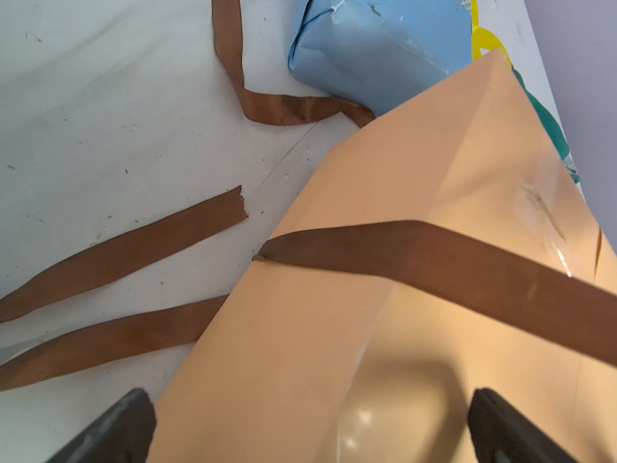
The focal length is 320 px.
I'd like the distance from the camera to the dark brown ribbon located at column 138, row 248. Measure in centimeters. Answer: 18.3
What's the sideways correction so the jaws line up with the dark brown ribbon located at column 138, row 248? Measure in centimeters. Count right as positive. Answer: -10.2
